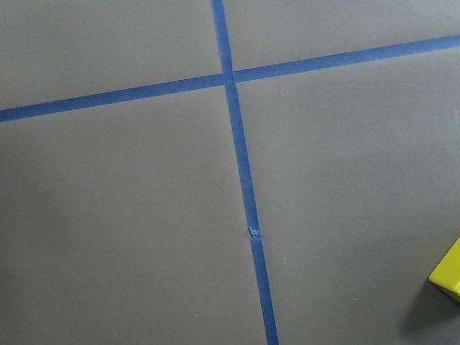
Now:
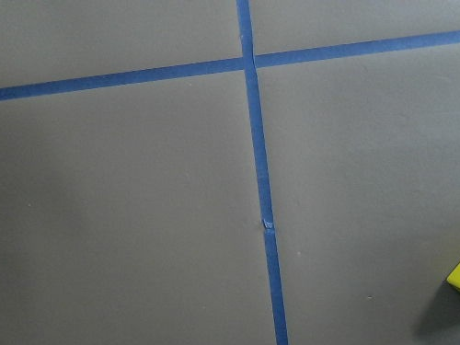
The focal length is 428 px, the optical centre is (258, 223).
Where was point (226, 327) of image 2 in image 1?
[218, 334]
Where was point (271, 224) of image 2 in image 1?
[257, 232]
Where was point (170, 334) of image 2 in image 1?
[163, 342]
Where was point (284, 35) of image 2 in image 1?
[262, 51]
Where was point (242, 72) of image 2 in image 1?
[222, 87]
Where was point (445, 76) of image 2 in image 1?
[417, 84]
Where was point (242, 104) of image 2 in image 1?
[224, 118]
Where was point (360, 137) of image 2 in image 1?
[338, 145]
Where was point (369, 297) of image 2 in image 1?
[355, 298]
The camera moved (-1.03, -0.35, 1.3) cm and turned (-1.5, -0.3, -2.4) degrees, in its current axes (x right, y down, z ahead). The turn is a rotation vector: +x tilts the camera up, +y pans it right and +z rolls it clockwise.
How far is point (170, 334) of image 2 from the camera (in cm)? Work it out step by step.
Same point in image 1: (163, 342)
Lens distortion: small
Corrected for the turn = (163, 342) rotated by (1.5, 0.3, 2.4) degrees = (161, 326)
Shift in x = 161 − 170 = -9 px, too small to triangulate
Depth ≈ 36.2 cm
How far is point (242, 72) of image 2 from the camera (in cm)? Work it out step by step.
Same point in image 1: (222, 87)
Lens distortion: small
Corrected for the turn = (222, 87) rotated by (1.5, 0.3, 2.4) degrees = (230, 73)
Shift in x = 230 − 242 = -12 px
Pixels from centre = 230 − 258 = -28 px
Depth = (focal length × move right − pixels from centre × move ahead) ÷ shift = (428 × (-1.03) − (-28) × 1.3) ÷ (-12) = (-440.84 − (-36.4)) ÷ (-12) = -404.44 ÷ (-12) = 33.7 cm
